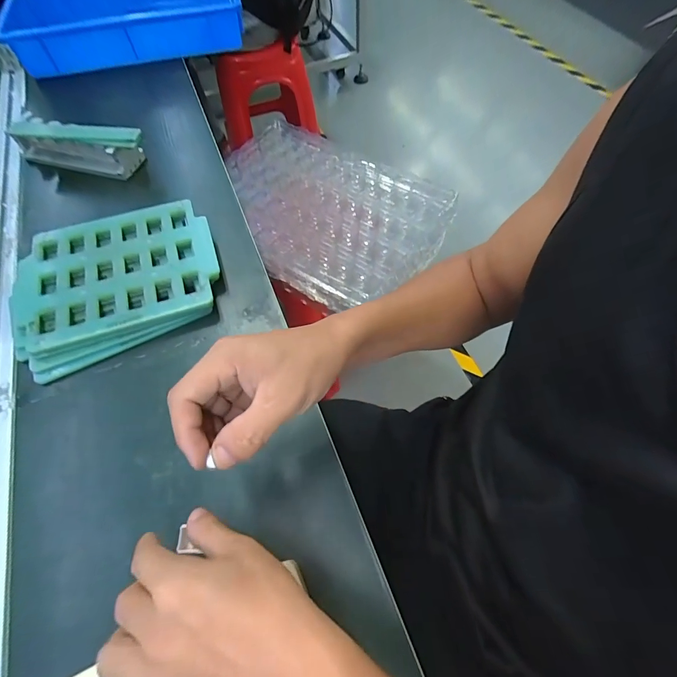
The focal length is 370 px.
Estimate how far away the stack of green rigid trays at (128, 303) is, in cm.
44.5
